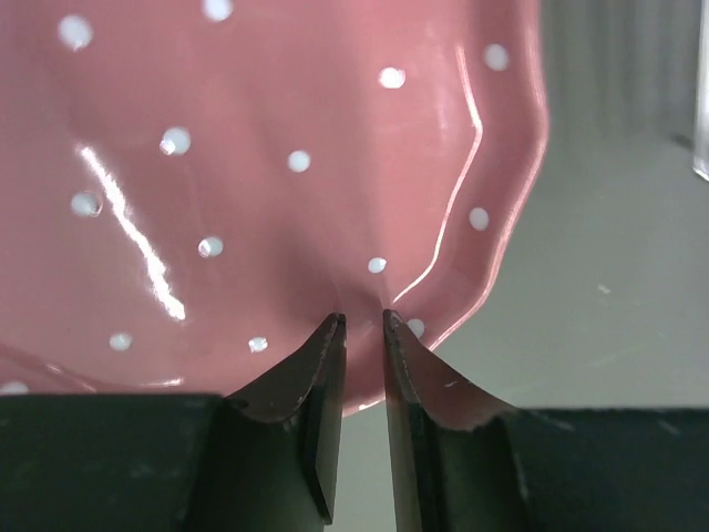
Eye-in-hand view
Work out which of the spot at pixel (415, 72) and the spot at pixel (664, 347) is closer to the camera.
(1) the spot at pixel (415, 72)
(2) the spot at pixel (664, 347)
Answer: (1) the spot at pixel (415, 72)
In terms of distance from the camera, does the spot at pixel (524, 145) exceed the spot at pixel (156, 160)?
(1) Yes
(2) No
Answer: (1) Yes
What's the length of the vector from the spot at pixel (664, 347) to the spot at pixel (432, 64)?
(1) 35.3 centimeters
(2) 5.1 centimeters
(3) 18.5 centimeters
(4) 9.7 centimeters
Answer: (3) 18.5 centimeters
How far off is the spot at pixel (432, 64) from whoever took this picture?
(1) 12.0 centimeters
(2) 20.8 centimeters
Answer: (1) 12.0 centimeters
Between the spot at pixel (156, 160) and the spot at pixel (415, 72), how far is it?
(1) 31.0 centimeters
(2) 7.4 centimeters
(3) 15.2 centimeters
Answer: (2) 7.4 centimeters
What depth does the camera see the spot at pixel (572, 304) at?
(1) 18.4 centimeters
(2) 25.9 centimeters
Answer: (1) 18.4 centimeters
